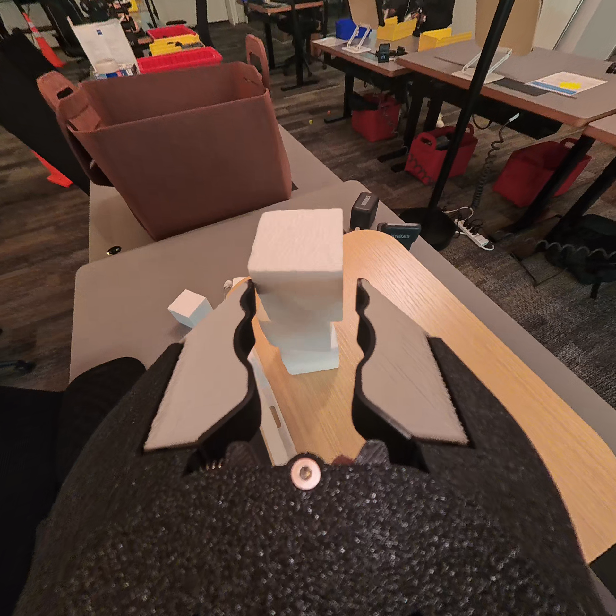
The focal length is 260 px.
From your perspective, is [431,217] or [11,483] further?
[431,217]

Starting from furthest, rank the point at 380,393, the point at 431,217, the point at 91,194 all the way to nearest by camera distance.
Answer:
the point at 431,217
the point at 91,194
the point at 380,393

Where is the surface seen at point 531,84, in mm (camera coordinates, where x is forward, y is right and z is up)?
(1274, 1103, 1101)

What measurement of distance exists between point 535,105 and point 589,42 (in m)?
3.773

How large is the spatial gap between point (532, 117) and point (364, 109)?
1598mm

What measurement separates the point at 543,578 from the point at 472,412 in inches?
1.25

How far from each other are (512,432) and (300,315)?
0.117 m

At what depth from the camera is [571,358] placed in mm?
1224

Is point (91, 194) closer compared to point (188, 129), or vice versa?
point (188, 129)

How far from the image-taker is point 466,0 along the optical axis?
7.303ft

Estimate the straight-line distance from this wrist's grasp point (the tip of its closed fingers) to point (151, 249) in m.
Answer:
0.627

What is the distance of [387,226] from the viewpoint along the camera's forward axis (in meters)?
0.506

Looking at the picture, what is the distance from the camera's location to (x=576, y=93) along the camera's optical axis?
117.6 centimetres

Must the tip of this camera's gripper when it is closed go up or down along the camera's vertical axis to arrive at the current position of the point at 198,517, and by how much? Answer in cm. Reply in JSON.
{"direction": "down", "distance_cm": 5.1}

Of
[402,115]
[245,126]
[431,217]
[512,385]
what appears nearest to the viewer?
[512,385]

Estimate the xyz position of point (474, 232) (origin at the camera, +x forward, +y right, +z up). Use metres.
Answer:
(1.671, 1.080, 0.489)

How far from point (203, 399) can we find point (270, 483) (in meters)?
0.031

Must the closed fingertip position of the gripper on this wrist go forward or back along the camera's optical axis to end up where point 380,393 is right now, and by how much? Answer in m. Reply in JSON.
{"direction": "back", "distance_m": 0.080}

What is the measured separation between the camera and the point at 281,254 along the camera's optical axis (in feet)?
0.448

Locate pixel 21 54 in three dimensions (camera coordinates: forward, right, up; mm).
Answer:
(1415, -1566, 1387)

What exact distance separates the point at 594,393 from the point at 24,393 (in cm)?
86.4

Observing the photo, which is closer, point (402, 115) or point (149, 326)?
point (149, 326)

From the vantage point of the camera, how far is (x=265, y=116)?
57.3 cm

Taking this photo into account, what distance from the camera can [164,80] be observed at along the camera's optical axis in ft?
2.271

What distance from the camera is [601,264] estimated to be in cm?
138.6

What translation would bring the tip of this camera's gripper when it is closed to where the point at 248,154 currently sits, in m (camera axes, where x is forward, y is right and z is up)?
(0.461, -0.141, 0.350)

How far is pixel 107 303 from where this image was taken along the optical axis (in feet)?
1.778
